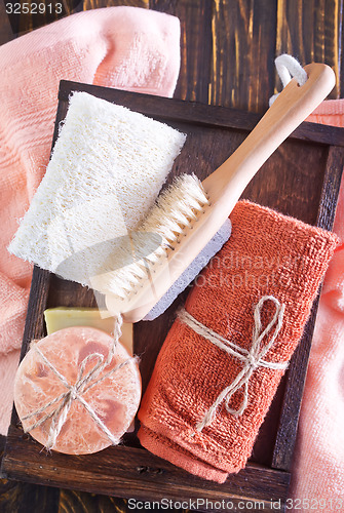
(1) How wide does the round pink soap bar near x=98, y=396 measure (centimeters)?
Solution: 7.4 cm.
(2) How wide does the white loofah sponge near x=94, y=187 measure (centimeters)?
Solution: 6.4 cm.
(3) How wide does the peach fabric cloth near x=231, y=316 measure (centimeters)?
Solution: 6.8 cm.
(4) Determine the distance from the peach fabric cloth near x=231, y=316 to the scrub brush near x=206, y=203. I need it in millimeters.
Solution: 69 mm.
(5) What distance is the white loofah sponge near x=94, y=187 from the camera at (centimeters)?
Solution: 42.3 cm.
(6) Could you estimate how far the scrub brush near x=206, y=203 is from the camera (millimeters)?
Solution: 416 mm.
